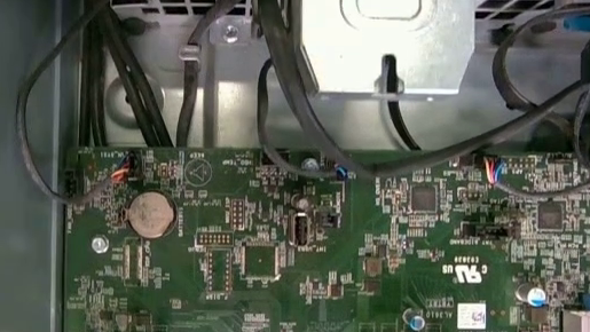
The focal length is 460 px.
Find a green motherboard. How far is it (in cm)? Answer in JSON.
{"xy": [214, 251], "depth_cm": 20.5}
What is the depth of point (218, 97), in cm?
22.0
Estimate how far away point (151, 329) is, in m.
0.20
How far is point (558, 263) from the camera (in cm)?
20.5
